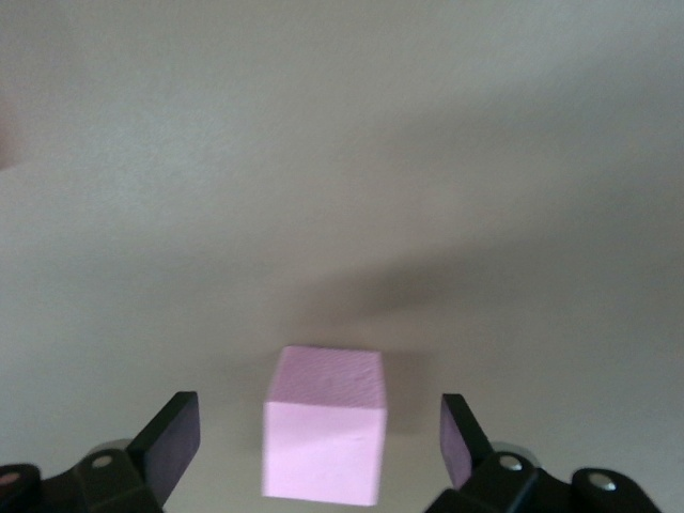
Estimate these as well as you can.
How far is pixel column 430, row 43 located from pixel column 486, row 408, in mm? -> About 224 millimeters.
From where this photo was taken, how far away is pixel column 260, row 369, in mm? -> About 270 millimeters.
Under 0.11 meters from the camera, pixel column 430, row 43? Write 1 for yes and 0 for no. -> 0
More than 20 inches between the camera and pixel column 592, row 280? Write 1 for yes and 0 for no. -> 0
